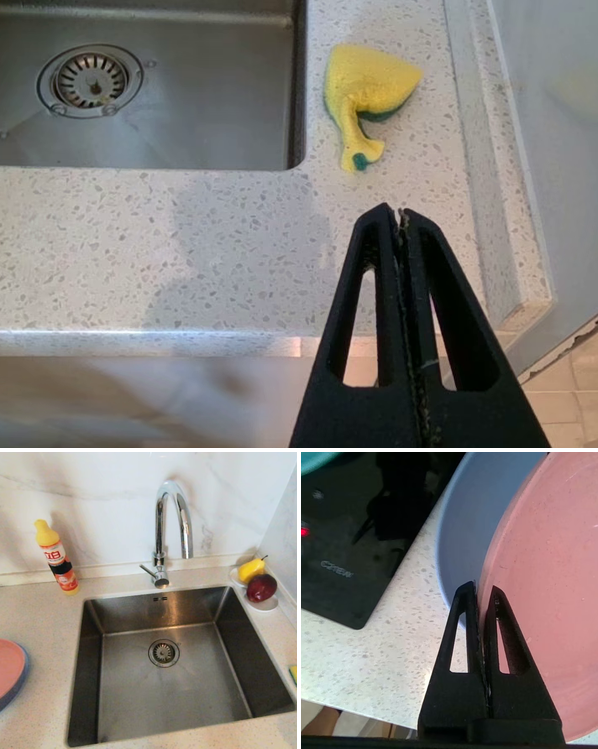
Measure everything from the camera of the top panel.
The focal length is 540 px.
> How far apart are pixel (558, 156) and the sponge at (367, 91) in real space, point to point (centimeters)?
I'd say 12.2cm.
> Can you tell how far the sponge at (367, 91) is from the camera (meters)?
0.327m or so.
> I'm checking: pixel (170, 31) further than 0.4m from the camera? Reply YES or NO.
YES
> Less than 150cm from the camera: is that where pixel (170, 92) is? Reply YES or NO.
YES
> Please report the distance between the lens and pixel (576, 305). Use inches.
8.9in from the camera.
